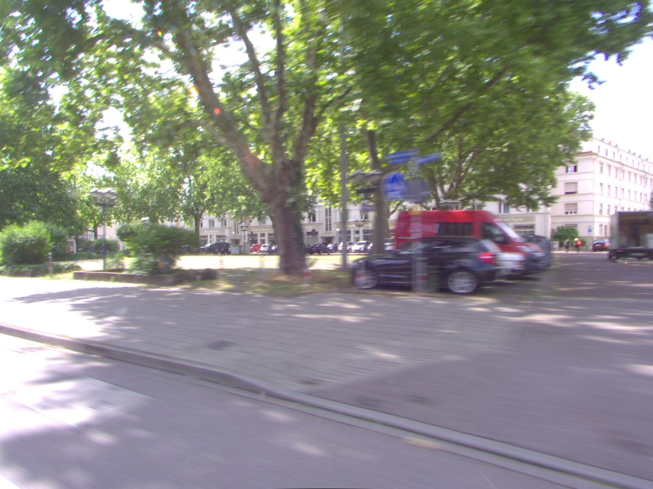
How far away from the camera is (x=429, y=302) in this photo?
8.73 m

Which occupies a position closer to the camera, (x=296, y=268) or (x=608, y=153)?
(x=296, y=268)

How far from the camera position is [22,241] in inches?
720

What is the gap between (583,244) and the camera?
56706 mm

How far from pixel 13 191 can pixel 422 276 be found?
4848 centimetres

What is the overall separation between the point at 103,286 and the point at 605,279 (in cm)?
1727

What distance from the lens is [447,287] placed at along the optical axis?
10.1 metres

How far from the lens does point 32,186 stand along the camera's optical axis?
145 feet

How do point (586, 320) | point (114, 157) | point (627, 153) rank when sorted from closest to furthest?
point (586, 320)
point (114, 157)
point (627, 153)

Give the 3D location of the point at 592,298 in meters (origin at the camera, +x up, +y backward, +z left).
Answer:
(-1.21, -9.34, -6.17)

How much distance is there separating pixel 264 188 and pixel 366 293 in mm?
5509

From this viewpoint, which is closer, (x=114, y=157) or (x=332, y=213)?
(x=114, y=157)

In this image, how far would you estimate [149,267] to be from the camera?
43.0 ft

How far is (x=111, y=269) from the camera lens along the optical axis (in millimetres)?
15611

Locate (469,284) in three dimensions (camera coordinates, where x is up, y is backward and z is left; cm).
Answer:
(-93, -974, -345)

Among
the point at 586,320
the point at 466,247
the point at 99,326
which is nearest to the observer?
the point at 586,320

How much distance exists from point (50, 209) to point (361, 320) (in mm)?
49602

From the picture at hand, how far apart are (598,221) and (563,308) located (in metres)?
63.0

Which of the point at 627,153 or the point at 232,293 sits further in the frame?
the point at 627,153

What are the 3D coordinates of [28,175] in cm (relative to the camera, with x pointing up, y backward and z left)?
(716, -4295, 3208)

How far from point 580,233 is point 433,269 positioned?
6113 cm

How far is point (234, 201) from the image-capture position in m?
45.5

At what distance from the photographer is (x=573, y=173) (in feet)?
197
